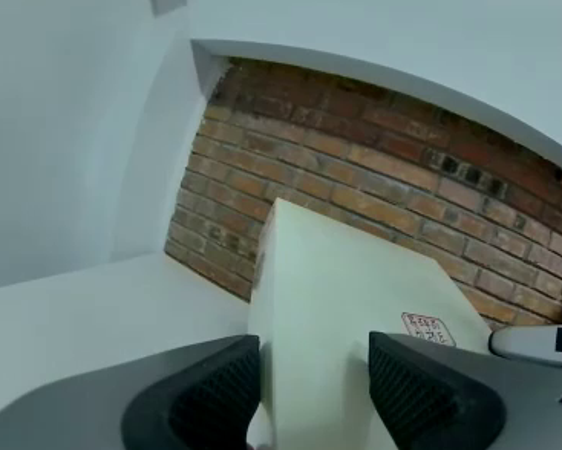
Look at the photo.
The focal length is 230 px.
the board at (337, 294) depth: 5 inches
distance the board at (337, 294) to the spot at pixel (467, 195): 23 inches
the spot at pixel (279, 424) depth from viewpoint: 3 inches
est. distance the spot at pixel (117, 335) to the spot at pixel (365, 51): 31 inches
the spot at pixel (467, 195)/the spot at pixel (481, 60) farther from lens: the spot at pixel (467, 195)
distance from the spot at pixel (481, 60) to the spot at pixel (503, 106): 4 inches
